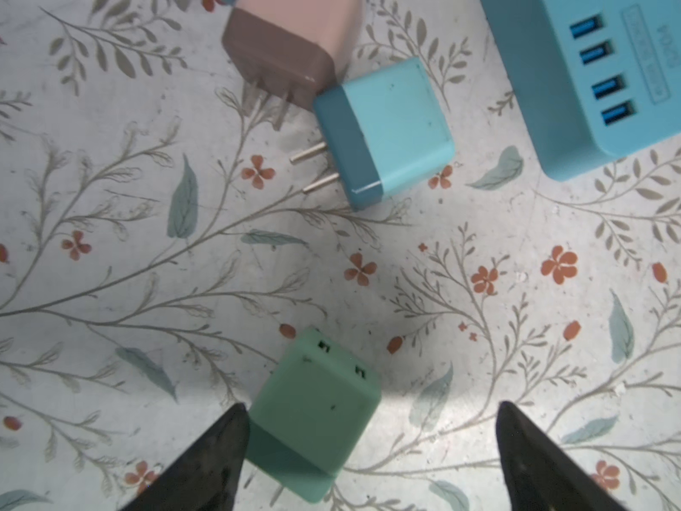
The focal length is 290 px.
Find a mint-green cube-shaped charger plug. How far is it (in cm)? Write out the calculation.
Position in the image: (316, 407)
Opposite edges: (264, 384), (356, 444)
Size in pixels = √((356 − 264)² + (444 − 384)²) = 110 px
True size ≈ 4.1 cm
Distance from the camera = focal length × true size ÷ size in pixels = 290 × 4.1 ÷ 110 = 10.8 cm
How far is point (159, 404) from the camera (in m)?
0.13
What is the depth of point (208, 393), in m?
0.13
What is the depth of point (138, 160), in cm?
13.0
